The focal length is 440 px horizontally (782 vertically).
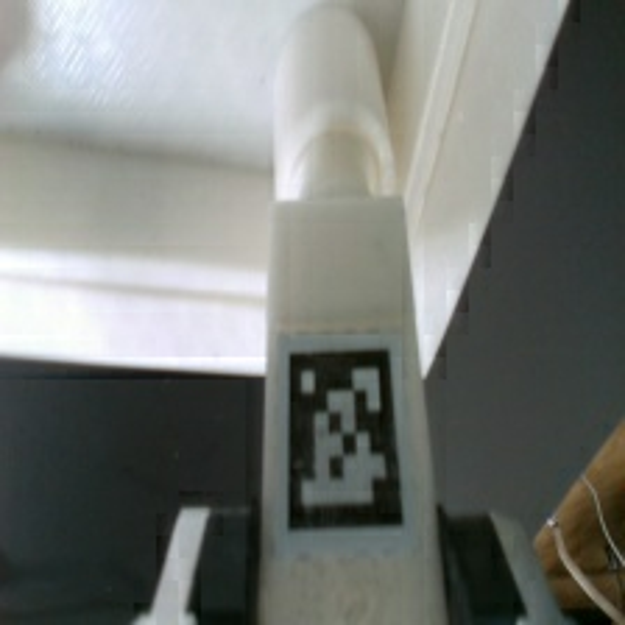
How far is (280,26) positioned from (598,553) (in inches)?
98.87

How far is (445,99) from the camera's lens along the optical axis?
0.11 meters

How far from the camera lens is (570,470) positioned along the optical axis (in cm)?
27.0

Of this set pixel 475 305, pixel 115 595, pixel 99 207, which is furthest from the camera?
pixel 115 595

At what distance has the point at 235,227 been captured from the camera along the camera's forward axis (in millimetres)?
138

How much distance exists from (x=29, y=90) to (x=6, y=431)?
0.12 m

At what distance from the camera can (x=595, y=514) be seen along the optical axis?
76.09 inches

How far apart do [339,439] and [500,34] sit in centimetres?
7.0

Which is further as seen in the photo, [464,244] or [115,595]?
[115,595]

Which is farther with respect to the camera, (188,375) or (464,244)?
(188,375)

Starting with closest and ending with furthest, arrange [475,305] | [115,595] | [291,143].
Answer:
[291,143]
[475,305]
[115,595]

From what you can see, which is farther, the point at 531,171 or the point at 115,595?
the point at 115,595

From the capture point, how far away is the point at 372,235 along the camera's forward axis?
0.08m

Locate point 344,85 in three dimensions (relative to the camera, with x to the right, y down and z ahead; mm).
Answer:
(7, -32, 111)

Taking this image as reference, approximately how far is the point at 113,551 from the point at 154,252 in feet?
0.59

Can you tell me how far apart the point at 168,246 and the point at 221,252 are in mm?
15

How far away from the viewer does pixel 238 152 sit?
0.475 ft

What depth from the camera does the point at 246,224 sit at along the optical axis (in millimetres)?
139

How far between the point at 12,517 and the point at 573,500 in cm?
207.9

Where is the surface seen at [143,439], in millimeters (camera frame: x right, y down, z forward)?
(-85, 36, 216)

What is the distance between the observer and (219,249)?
0.436 ft

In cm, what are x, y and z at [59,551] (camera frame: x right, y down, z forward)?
(-15.1, 8.0, 25.9)

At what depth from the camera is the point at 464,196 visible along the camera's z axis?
4.95 inches
